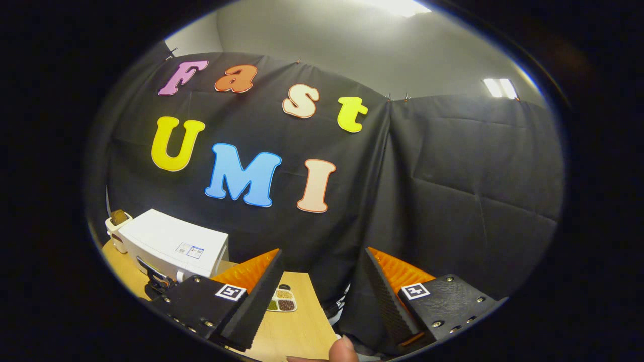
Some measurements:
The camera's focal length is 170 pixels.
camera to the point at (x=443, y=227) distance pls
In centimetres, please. Roughly 50.9 cm.
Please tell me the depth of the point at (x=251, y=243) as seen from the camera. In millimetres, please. Its depth is about 709 mm.
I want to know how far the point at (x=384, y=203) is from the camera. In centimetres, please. It's 77.1 cm away.
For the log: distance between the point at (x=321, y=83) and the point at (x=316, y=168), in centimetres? Looks like 58.8 cm.
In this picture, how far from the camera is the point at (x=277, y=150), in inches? Close to 28.8 in.
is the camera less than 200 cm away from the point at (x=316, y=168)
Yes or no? Yes.
